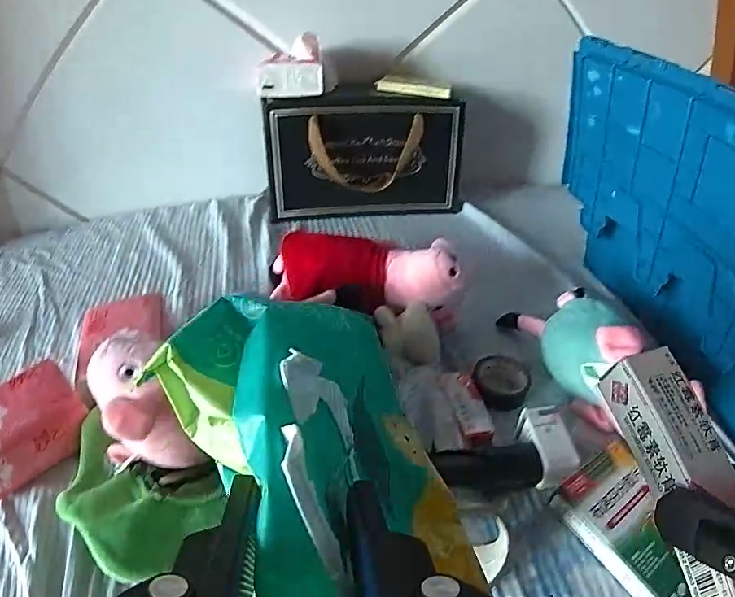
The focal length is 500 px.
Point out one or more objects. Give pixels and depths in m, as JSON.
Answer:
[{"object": "pink pig plush", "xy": [138, 406], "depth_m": 0.293}]

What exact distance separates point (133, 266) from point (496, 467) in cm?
50.3

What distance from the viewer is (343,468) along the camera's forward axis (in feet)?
0.396

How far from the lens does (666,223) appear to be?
42.2 cm

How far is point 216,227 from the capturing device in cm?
68.3

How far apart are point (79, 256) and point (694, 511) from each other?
731mm

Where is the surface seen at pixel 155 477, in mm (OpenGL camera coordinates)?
(-147, -123, -309)

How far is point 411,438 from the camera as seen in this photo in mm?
165

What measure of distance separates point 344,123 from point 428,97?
0.123 meters

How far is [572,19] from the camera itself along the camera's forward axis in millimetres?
721

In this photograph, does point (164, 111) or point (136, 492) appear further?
point (164, 111)

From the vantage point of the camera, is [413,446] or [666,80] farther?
[666,80]

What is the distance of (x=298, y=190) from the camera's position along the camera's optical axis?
67.4 cm

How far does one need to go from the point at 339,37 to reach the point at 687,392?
0.695m

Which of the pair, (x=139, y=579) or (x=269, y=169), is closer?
(x=139, y=579)

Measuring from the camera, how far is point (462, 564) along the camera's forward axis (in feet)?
0.491

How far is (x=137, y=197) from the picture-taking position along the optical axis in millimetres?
740

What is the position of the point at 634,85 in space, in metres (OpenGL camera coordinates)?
(0.276, 0.222, -0.423)
